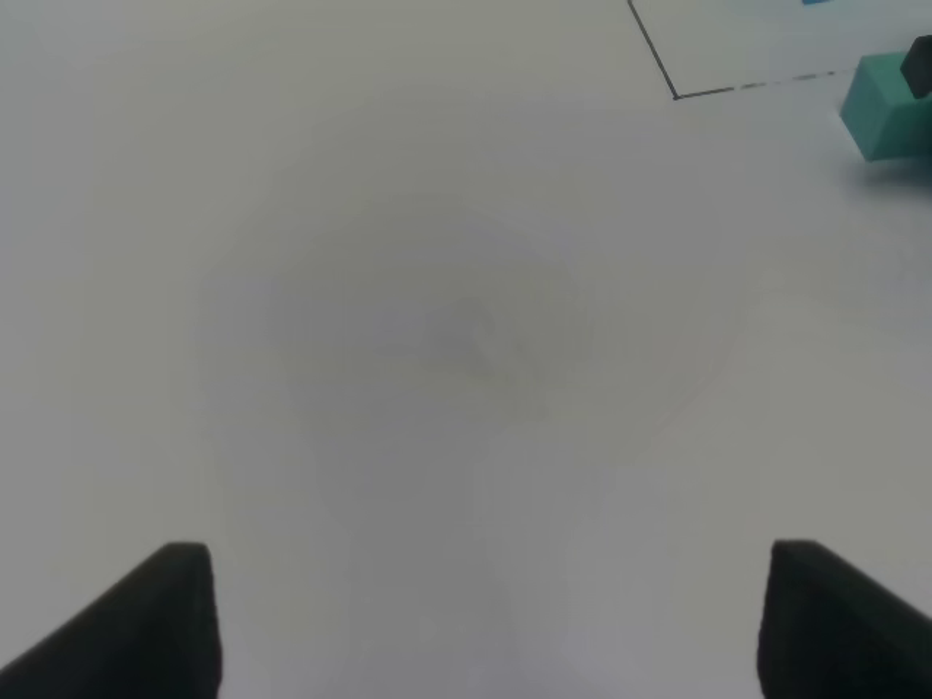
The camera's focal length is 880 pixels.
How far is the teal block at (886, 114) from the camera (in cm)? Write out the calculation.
Physical span ≈ 5.5 cm
Edge pixels: (886, 54), (886, 159)
Span in pixels = 159 - 54 = 105 px
Distance from the camera = focal length × physical span / span in pixels = 880 × 5.5 / 105 = 46.1 cm
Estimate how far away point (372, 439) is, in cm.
39.8
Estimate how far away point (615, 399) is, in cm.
40.3
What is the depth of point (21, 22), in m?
0.594
